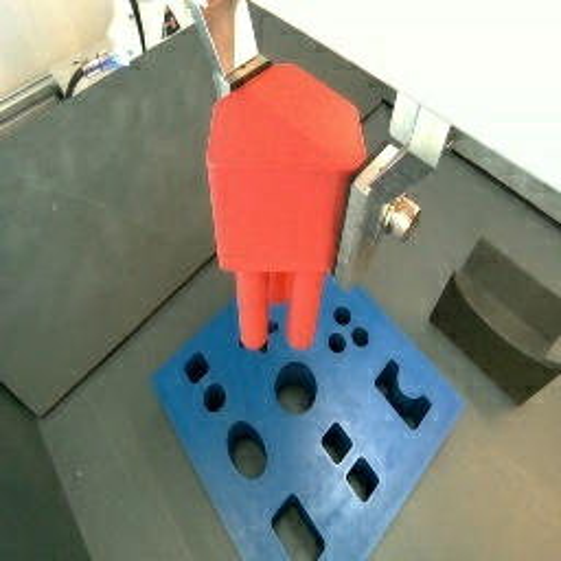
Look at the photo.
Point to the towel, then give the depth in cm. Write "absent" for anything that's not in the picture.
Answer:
absent
